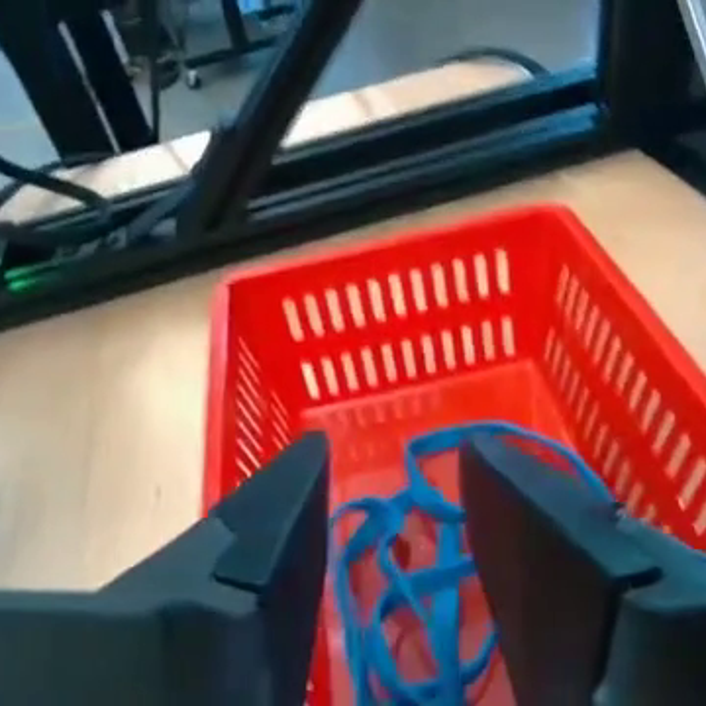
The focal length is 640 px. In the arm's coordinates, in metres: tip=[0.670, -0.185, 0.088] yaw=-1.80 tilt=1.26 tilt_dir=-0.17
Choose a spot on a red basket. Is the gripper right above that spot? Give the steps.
Red basket: at (479, 320)
Where the gripper would land: (441, 669)
Offset right in the picture ≈ 0.028 m
Offset up in the picture ≈ 0.103 m
Picture right, in the arm's axes = (cos(yaw), sin(yaw)) = (cos(-1.80), sin(-1.80)) = (-0.227, -0.974)
Picture up, in the arm's axes = (-sin(yaw), cos(yaw)) = (0.974, -0.227)
Move = offset right * picture right + offset up * picture up = 0.028 * (-0.227, -0.974) + 0.103 * (0.974, -0.227) = (0.094, -0.051) m
New position = tip + move = (0.670, -0.185) + (0.094, -0.051) = (0.764, -0.236) m
Length of the move = sqrt(0.094^2 + (-0.051)^2) = 0.107 m
Lined up (within 0.02 m)? 0.107 >= 0.02, so no
